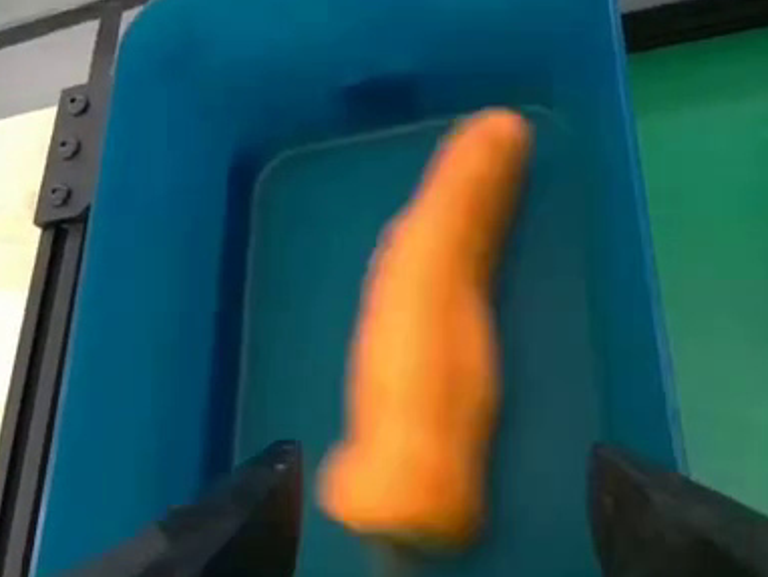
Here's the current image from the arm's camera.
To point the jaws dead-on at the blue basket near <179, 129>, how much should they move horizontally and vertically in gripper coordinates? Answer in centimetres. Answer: left 6.6 cm, up 5.3 cm
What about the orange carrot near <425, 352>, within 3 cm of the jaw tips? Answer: no
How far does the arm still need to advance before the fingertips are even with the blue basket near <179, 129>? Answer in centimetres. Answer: 11.0 cm
